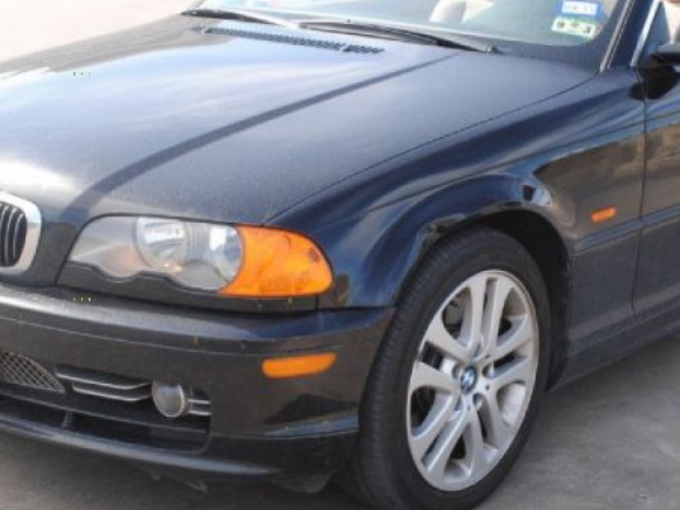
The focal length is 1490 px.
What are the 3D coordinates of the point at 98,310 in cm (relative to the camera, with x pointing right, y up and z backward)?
(-54, -12, -333)

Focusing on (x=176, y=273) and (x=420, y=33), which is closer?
(x=176, y=273)

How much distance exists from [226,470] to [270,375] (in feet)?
0.84

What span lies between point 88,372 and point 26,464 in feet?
2.33

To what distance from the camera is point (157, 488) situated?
390 centimetres

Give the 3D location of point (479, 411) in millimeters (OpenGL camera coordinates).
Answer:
(357, -401, -3823)

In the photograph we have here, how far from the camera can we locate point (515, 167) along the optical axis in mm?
3733

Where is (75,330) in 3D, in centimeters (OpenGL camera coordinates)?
(-59, -17, -333)

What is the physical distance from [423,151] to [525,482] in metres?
1.02

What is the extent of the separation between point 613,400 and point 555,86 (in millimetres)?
1125

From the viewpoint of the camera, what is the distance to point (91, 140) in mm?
3611

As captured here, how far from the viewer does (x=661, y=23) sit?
4441mm

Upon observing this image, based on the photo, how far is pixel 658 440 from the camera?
434 centimetres

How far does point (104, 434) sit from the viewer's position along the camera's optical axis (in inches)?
136

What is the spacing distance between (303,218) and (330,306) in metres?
0.20

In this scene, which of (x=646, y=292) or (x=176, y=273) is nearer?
(x=176, y=273)

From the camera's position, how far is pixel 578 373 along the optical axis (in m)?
4.21

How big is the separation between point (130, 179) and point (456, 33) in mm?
1376

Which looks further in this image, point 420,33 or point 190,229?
point 420,33

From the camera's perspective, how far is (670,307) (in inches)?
177

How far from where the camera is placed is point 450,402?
3.69 meters
